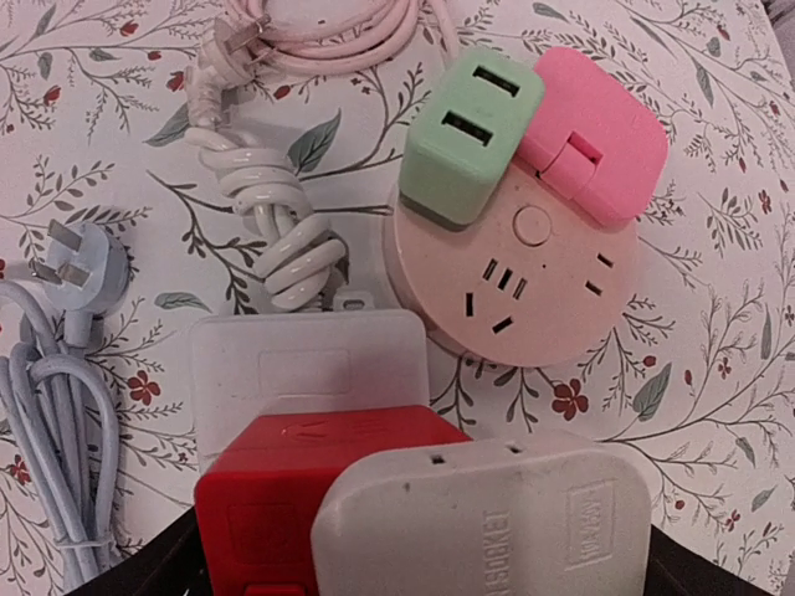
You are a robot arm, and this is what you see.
If I'm the end effector, what's the offset to the round pink socket at (x=523, y=288) from my fingertips? Expressed in the hand's own frame, the displacement to the round pink socket at (x=523, y=288) is 4.2 cm right, 3.0 cm up and 6.8 cm forward.
Along the direction of approach, how far does the green plug lie ahead of the tips? The gripper's remaining advance to be level with the green plug is 4.6 cm.
how much do i slide the jaws over and up or down so they're lined up on the green plug The end effector points straight at the green plug after shifting 1.6 cm right and 8.3 cm up.
